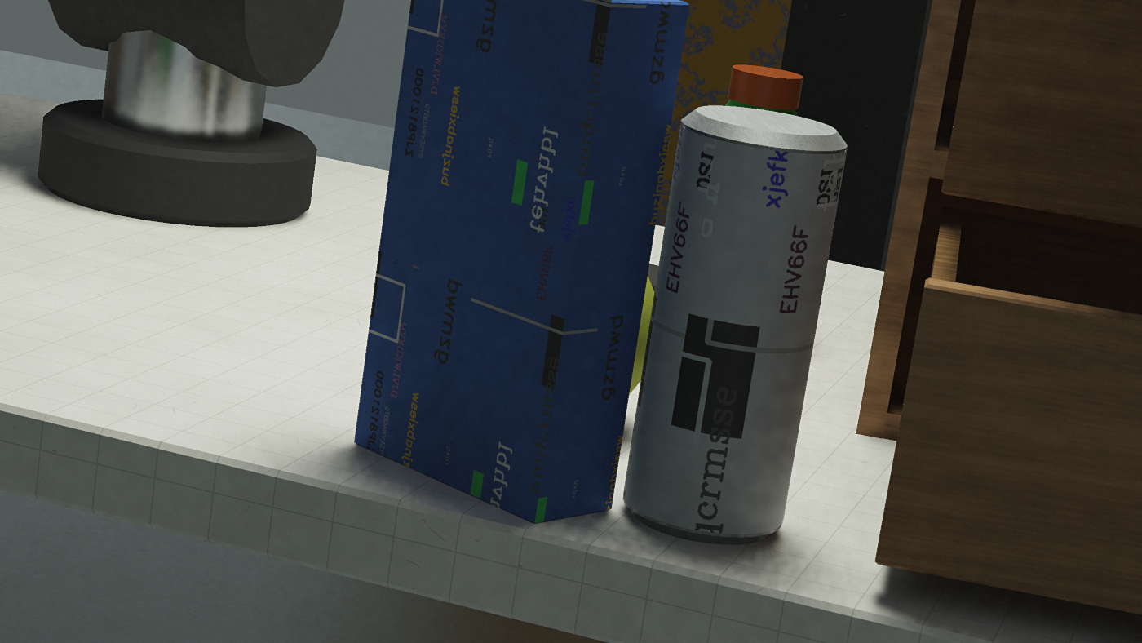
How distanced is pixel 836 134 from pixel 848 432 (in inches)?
7.92

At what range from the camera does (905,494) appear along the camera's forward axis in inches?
30.18

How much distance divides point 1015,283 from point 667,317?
237mm

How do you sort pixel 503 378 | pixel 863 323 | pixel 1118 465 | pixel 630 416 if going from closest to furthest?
pixel 1118 465 < pixel 503 378 < pixel 630 416 < pixel 863 323

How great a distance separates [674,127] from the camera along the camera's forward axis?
13.649 feet

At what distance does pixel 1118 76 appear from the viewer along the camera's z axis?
0.818m

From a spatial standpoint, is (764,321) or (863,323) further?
(863,323)

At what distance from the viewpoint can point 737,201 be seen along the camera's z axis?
0.777 meters

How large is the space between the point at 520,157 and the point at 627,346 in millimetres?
70

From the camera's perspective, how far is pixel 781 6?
4069 mm

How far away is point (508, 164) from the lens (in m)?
0.795

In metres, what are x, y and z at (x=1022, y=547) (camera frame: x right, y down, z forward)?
(0.137, 0.068, 0.764)

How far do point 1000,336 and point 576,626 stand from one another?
161 mm

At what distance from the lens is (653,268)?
3.459ft

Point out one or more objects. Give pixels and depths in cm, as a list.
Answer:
- box (519,245): 79.4 cm

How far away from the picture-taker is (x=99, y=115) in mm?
1192

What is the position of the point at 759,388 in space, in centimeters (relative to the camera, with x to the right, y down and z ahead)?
(5.9, 2.1, 79.1)

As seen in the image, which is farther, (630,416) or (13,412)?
(630,416)
